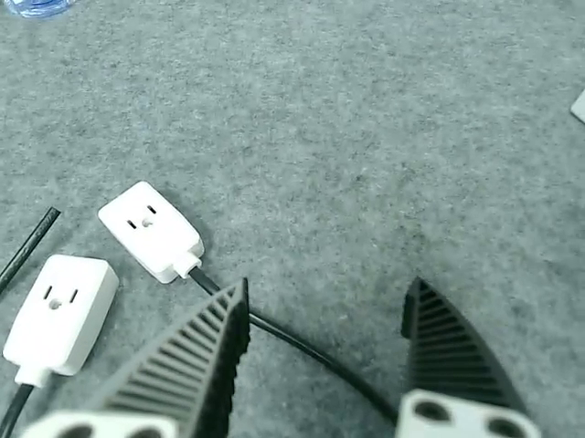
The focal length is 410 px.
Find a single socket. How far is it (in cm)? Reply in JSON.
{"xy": [150, 229], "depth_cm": 20.0}
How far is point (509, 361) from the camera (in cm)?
18.5
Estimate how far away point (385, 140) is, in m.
0.257
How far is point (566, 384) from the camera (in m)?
0.180
